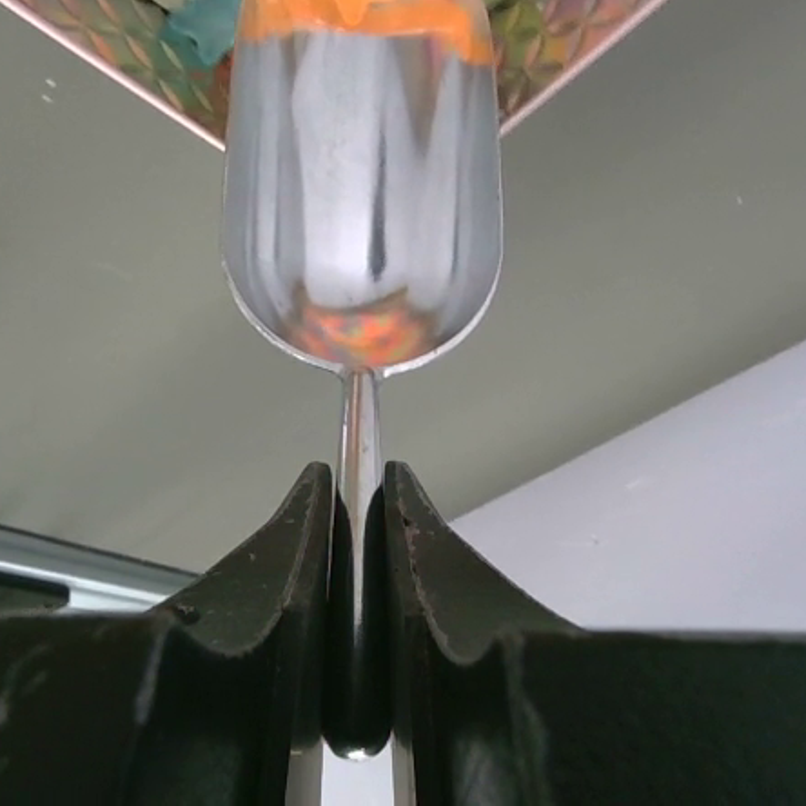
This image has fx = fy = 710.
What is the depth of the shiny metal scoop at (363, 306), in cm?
12.3
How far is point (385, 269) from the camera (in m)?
0.14
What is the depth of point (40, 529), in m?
0.39
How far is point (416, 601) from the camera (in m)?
0.08
